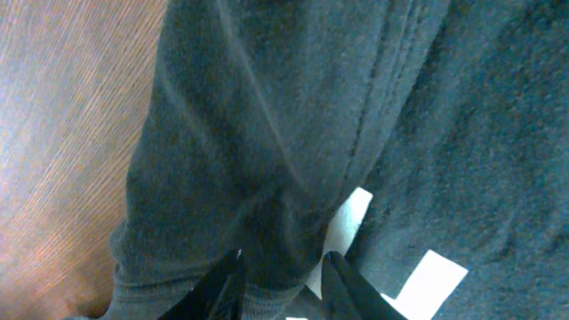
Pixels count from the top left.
1. Is the fabric at (318, 94) positioned to the left or right of the gripper in this frame?
Right, as far as I can tell.
2. Would the jaws have to travel up or down in the wrist-cam image to be aimed directly at the fabric at (318, 94)?
It has to go up to point at the fabric at (318, 94).
3. How far is it, along the gripper's heading, from the fingertips to the fabric at (318, 94)? A rough figure will do.
Around 8 millimetres forward.
